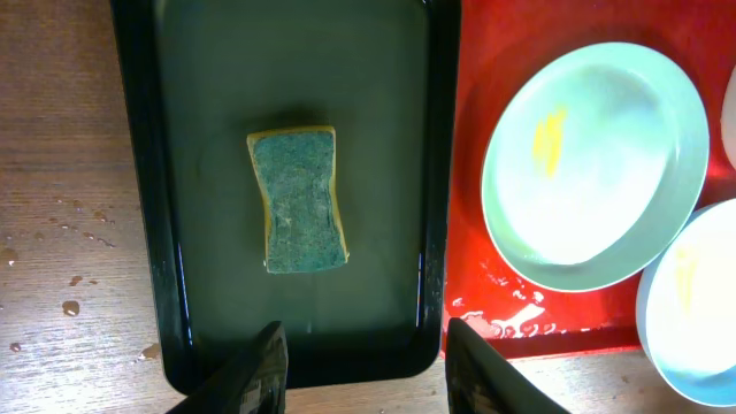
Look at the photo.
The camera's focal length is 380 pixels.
- Seen from the wrist camera, if the arm fetches the sponge and brings it back to the gripper's starting point, is the trip back a move to the left?
- No.
- The dark green tray @ 242,67 sits toward which compass direction, east or west, if this photo was taken with the camera level and looking north?
- West.
- As the wrist camera sees it, which direction, right or left, takes the gripper away from contact with the sponge?
- Right.
